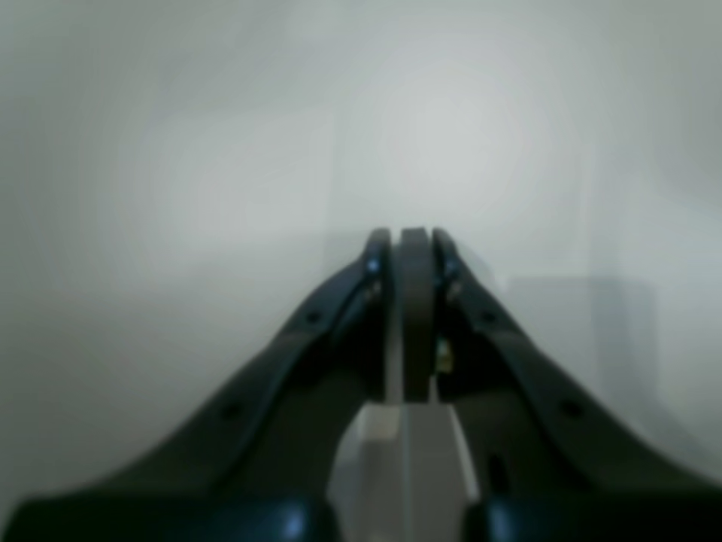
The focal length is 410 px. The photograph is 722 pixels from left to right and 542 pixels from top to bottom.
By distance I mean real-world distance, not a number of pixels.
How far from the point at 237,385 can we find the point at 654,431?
12.4 cm

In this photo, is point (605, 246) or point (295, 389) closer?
point (295, 389)

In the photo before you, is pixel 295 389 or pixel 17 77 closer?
pixel 295 389

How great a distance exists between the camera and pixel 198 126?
132mm

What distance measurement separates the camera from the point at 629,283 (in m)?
0.12

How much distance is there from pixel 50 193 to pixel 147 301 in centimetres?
4.5

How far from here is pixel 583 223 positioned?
118mm

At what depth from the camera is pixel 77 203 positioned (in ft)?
0.45

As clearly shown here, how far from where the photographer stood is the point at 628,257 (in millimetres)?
117

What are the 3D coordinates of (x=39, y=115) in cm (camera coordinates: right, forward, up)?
(-10.1, 14.0, 4.9)

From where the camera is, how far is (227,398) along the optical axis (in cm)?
6.6

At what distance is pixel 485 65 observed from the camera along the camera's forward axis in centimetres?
12.0

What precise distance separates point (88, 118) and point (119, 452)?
10.6 centimetres

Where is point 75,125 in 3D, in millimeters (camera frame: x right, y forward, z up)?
(-89, 138, 45)

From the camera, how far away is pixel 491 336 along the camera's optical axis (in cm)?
7.6

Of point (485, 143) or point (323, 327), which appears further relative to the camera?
point (485, 143)

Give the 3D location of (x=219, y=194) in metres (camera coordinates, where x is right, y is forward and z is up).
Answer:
(-0.043, 0.131, 0.023)

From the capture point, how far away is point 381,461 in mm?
131

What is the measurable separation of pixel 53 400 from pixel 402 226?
0.413 feet

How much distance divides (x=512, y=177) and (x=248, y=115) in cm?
8.3

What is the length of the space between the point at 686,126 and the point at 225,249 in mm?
144
